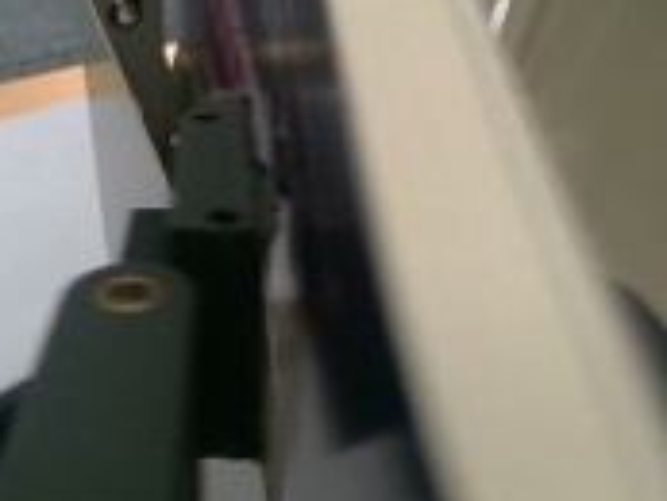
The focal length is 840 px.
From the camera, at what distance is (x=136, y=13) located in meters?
0.205

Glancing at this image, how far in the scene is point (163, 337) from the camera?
7.4cm

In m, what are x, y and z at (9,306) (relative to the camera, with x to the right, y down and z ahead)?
(-0.131, 0.023, 0.330)

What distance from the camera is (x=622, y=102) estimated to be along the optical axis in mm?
274

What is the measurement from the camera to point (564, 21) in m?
0.285

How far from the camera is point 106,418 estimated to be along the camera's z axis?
0.064m

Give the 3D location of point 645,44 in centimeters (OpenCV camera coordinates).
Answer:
(9.4, -6.3, 25.8)

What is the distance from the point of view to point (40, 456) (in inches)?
2.35

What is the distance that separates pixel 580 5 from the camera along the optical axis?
277 millimetres

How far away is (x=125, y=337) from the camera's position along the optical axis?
0.240 feet

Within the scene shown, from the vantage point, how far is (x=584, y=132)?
29.5cm

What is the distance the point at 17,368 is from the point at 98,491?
11.00 inches

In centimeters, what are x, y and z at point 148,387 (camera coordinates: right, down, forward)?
(-1.5, 1.1, 6.7)

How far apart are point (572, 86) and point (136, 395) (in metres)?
0.256
